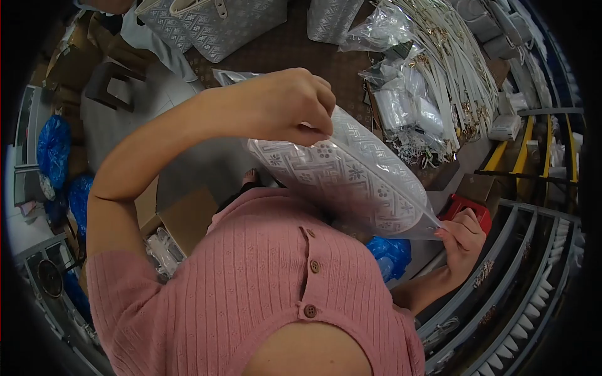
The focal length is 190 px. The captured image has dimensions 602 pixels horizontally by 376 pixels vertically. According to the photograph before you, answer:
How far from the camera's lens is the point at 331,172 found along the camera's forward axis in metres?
0.234

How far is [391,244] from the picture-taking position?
112.5 cm

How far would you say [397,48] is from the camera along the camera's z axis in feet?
1.458

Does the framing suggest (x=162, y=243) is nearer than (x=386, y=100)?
No

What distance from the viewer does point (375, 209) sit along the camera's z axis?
0.806 ft

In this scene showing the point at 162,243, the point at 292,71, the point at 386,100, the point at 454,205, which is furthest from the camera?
the point at 454,205

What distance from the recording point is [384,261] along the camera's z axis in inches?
49.90

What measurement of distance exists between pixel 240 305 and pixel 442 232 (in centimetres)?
25.8

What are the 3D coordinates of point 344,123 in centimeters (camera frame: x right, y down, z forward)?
(5.6, -8.3, 23.0)

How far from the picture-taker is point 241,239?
0.168 m

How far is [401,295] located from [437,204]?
1614mm

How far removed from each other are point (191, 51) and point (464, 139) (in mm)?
1147

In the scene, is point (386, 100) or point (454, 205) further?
point (454, 205)

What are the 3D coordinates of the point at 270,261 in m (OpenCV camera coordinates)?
(-0.026, 0.065, 0.162)

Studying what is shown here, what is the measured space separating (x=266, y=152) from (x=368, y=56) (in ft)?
1.885

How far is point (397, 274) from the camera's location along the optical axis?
127.9 cm

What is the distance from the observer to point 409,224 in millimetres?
244

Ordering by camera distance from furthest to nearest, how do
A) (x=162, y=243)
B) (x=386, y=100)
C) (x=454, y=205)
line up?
1. (x=454, y=205)
2. (x=162, y=243)
3. (x=386, y=100)

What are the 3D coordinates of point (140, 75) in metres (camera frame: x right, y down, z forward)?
(-1.376, -0.976, 0.999)

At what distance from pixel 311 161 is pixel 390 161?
108 millimetres

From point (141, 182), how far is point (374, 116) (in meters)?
0.609

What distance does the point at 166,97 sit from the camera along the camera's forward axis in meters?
1.081

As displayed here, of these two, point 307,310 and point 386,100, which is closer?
point 307,310
